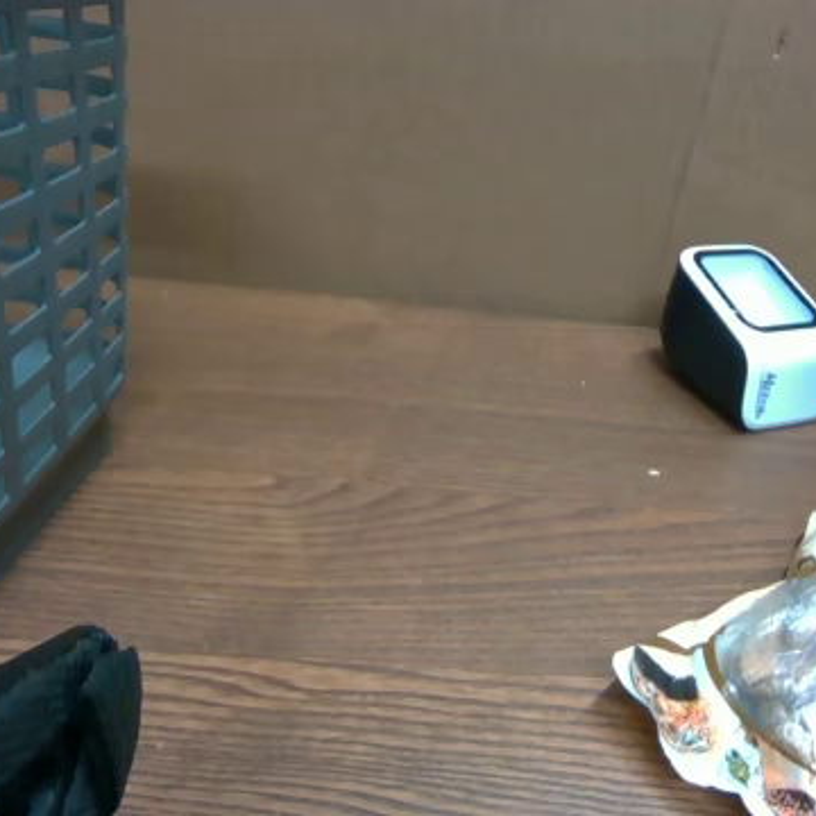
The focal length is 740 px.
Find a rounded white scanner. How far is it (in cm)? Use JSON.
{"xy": [751, 338], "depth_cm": 47.2}
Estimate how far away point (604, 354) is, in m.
0.575
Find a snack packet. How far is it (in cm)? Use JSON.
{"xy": [751, 676], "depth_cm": 28.4}
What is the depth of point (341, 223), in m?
0.595
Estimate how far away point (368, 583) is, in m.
0.337
